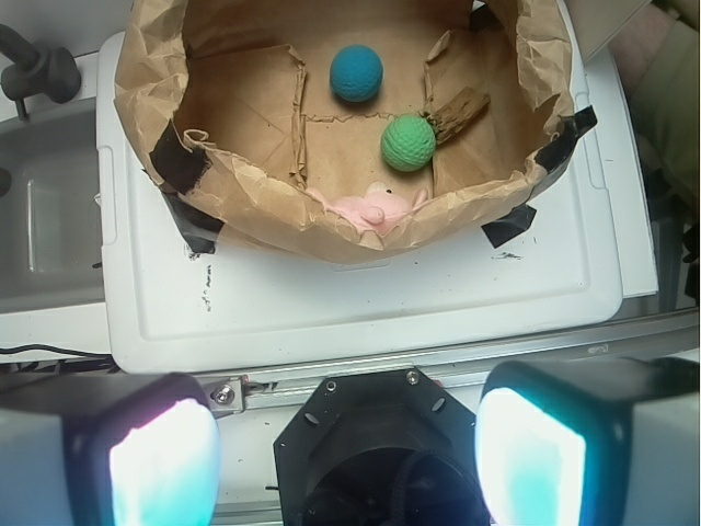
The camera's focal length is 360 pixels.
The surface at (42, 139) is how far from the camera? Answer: 12.9 inches
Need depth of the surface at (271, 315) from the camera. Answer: 11.1 inches
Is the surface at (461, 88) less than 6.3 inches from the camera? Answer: No
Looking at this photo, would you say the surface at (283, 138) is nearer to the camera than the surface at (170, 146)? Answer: No
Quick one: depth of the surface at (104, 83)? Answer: 11.8 inches
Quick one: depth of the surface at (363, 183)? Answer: 11.3 inches
